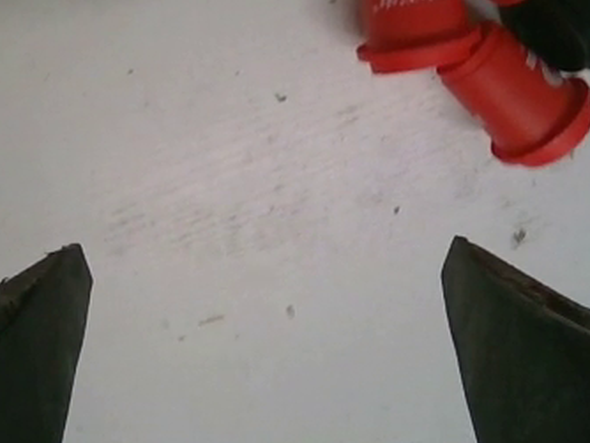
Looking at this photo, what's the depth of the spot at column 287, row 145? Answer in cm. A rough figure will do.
about 24 cm
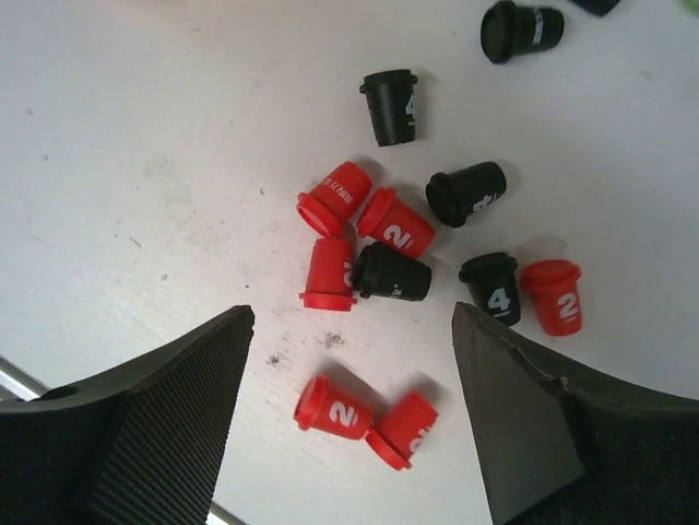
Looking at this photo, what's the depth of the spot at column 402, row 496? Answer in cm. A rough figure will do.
about 29 cm
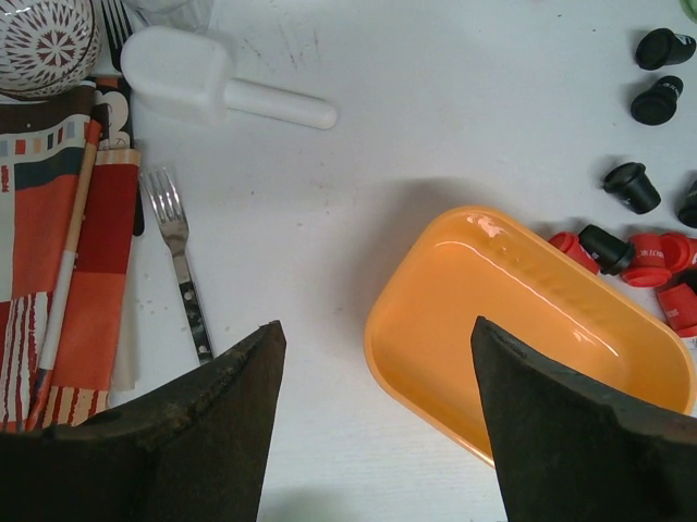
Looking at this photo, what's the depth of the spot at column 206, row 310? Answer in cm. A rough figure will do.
about 37 cm
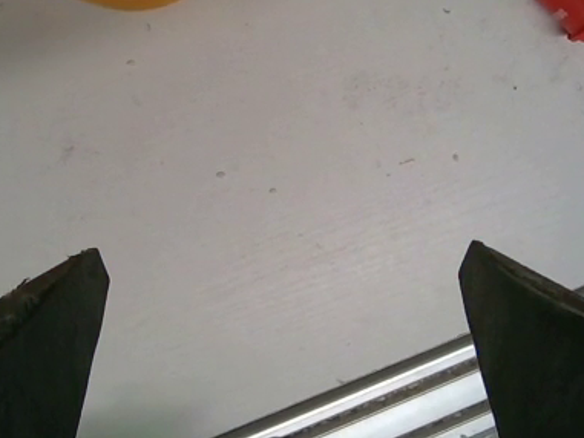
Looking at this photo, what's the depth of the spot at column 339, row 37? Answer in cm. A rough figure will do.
about 35 cm
